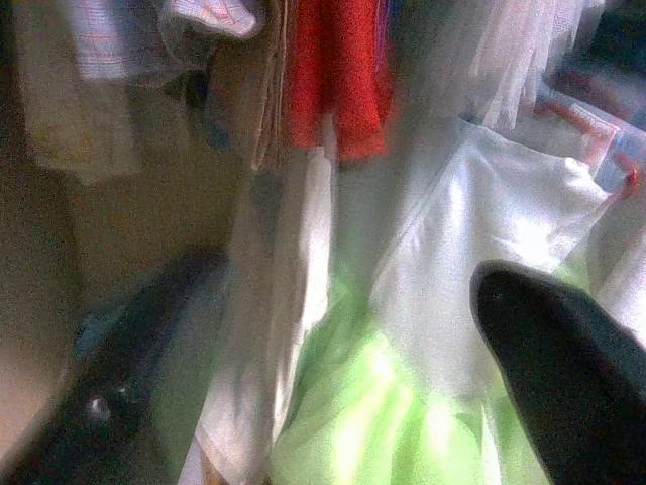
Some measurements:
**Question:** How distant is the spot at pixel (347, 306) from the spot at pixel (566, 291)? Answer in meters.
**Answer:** 0.38 m.

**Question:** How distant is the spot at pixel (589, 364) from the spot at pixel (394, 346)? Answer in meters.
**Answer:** 0.32 m.

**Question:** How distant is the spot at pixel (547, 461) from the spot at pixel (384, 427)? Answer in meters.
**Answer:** 0.29 m.

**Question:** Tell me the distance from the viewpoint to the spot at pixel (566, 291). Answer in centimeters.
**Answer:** 8 cm.

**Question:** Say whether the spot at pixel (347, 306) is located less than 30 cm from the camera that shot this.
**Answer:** No.

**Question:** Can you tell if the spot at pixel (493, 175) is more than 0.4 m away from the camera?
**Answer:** No.

